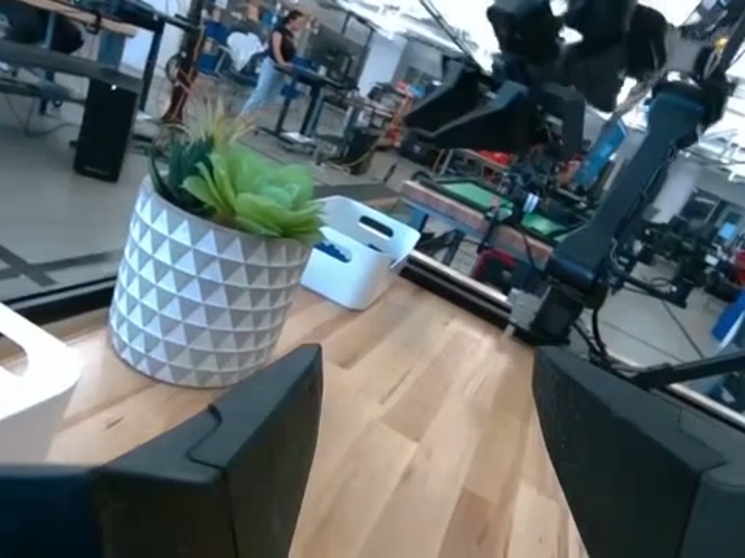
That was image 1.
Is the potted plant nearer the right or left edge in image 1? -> Left
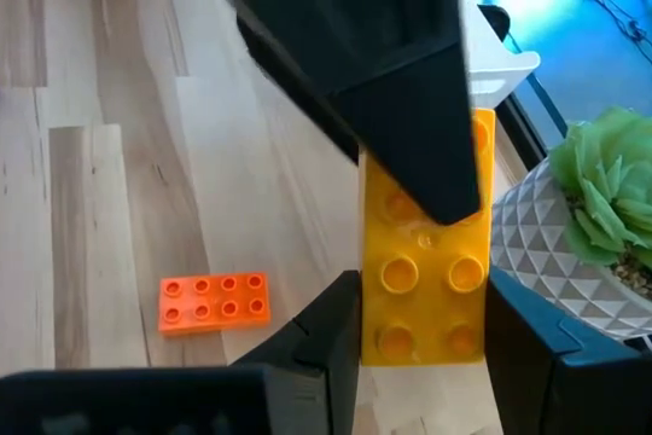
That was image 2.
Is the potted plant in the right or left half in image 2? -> Right
